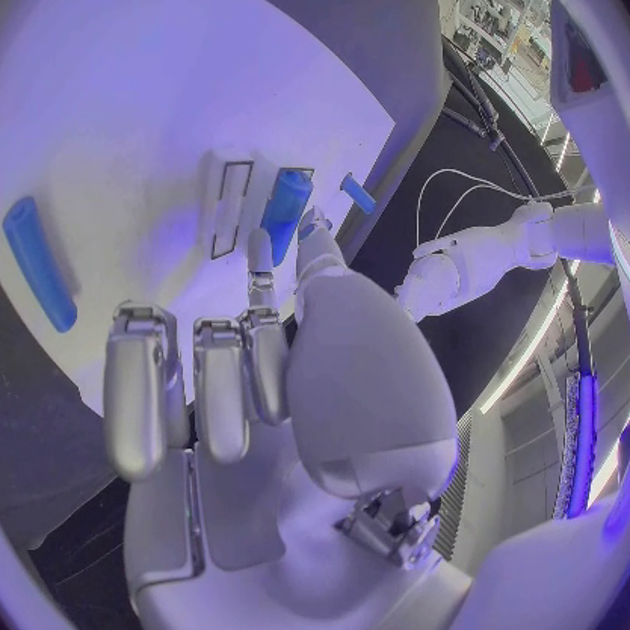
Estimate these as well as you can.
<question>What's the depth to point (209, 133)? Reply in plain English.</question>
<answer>The camera sees point (209, 133) at a depth of 7.1 centimeters.</answer>
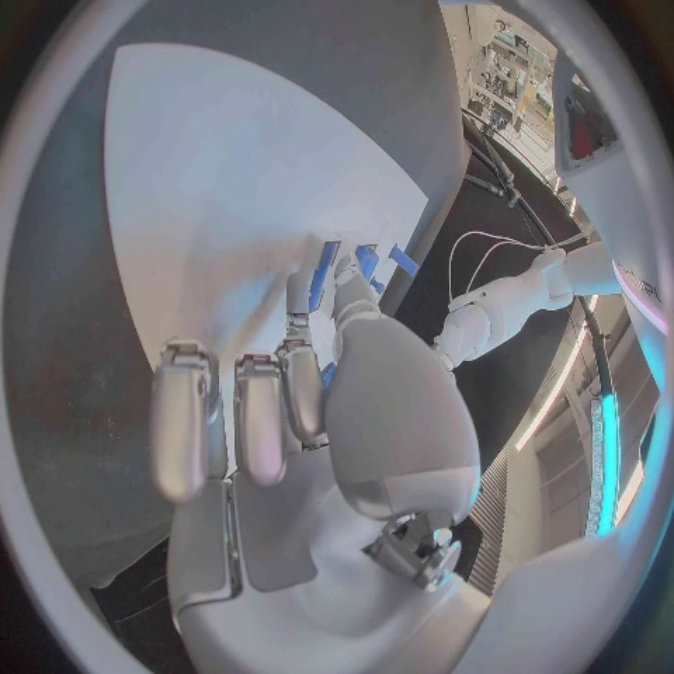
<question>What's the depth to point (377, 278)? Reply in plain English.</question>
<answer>The camera sees point (377, 278) at a depth of 27.5 centimeters.</answer>
